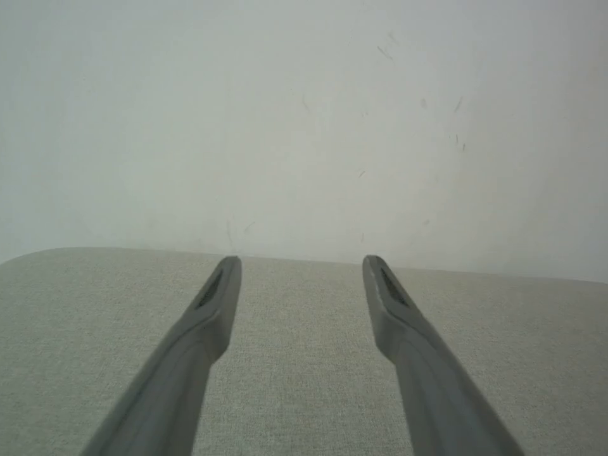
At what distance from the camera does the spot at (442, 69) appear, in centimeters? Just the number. 48.8
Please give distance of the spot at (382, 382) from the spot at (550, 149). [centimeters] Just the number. 57.9
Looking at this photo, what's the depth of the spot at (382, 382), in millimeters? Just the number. 258
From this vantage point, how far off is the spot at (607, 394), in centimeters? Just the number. 26.0
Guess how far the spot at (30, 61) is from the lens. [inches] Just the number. 17.3
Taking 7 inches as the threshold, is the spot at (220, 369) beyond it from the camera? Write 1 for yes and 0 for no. 1
